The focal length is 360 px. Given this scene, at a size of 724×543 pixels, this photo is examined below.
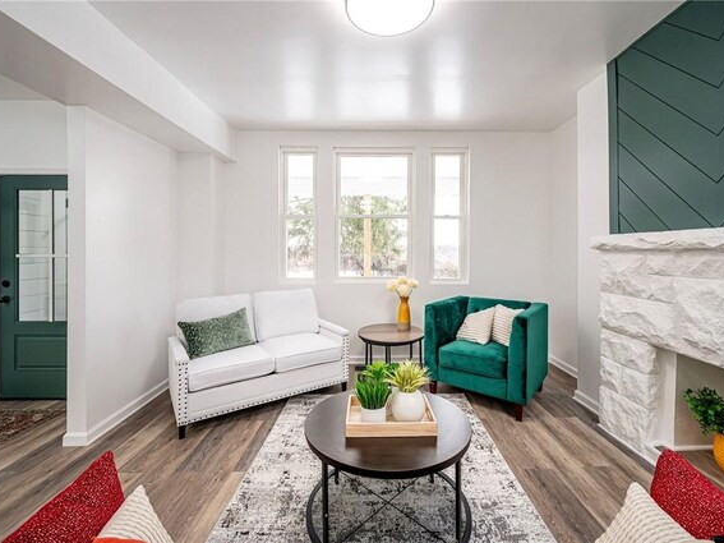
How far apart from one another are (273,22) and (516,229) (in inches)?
127

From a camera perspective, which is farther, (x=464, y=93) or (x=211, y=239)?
(x=211, y=239)

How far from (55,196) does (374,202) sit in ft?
9.97

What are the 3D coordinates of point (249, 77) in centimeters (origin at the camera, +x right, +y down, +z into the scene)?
(-88, -152, 288)

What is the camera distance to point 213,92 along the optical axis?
3.18 m

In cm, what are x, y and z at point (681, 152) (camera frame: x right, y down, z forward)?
(190, -70, 211)

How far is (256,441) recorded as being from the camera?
8.46 ft

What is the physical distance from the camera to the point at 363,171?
431 centimetres

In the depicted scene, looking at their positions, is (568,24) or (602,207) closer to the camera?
(568,24)

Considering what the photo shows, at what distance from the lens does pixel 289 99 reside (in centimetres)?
327

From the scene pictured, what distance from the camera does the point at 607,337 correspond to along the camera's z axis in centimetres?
257

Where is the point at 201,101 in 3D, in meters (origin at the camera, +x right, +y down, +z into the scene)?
(-1.46, -1.55, 3.36)

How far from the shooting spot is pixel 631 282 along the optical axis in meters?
2.34

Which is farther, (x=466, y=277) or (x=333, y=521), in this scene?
(x=466, y=277)

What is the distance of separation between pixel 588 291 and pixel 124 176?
3.93 m

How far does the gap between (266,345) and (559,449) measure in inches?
95.4

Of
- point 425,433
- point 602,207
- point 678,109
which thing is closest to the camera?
point 425,433

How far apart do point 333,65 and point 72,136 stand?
1900 mm

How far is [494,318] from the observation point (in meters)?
3.25

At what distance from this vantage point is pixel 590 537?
1.65 metres

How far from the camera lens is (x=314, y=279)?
4267 millimetres

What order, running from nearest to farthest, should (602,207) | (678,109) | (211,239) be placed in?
(678,109)
(602,207)
(211,239)

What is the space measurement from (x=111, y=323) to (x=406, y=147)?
3.34 meters
